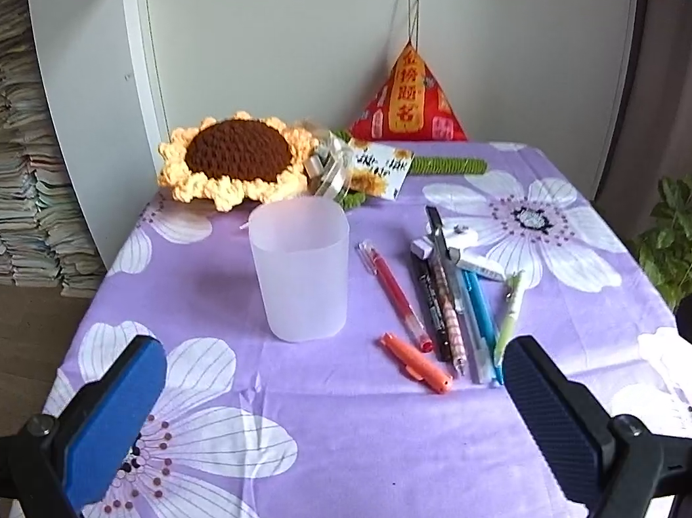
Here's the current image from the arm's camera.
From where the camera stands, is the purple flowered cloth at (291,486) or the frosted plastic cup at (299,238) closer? The purple flowered cloth.
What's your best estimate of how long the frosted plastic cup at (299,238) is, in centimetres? 11 centimetres.
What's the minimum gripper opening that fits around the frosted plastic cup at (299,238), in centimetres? 7 centimetres.
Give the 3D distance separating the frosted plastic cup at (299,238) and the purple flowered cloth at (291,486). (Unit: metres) 0.19 metres.
